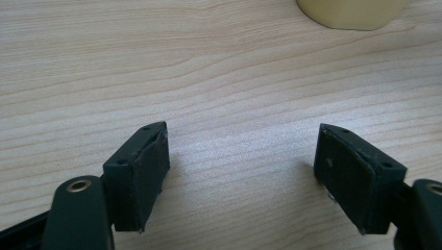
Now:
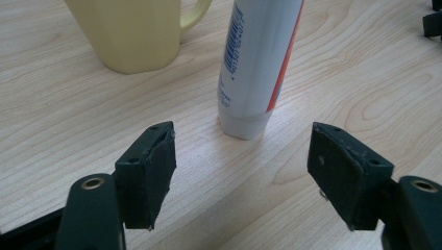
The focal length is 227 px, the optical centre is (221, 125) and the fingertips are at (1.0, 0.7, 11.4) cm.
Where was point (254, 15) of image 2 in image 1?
out of view
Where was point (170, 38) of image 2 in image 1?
out of view
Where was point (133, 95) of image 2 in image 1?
[341, 54]
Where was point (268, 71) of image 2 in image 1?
out of view
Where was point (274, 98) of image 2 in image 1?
out of view
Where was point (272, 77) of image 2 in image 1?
out of view
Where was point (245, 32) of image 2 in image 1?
out of view
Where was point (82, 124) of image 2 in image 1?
[284, 72]
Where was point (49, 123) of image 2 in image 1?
[249, 62]
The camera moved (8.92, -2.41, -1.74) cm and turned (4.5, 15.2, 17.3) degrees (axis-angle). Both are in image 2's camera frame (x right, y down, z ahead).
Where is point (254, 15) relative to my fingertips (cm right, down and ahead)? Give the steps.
Same point in image 1: out of view, so can't triangulate
Depth ≈ 9.2 cm
Right of the camera = (x − centre x) × depth ÷ focal length = (254 − 221) × 9.2 ÷ 227 = 1.3 cm
Down from the camera = (y − centre y) × depth ÷ focal length = (15 − 125) × 9.2 ÷ 227 = -4.5 cm
From the fingertips = (right, down, depth) − fingertips = (1.3, -4.5, 9.2) − (1.0, 0.7, 11.4) = (0.3, -5.2, -2.2) cm
Between the fingers? no
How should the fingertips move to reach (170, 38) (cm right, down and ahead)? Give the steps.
Same point in image 1: out of view, so can't triangulate
Depth ≈ 17.9 cm
Right of the camera = (x − centre x) × depth ÷ focal length = (170 − 221) × 17.9 ÷ 227 = -4.0 cm
Down from the camera = (y − centre y) × depth ÷ focal length = (38 − 125) × 17.9 ÷ 227 = -6.9 cm
From the fingertips = (right, down, depth) − fingertips = (-4.0, -6.9, 17.9) − (1.0, 0.7, 11.4) = (-5.0, -7.6, 6.5) cm
Between the fingers? no
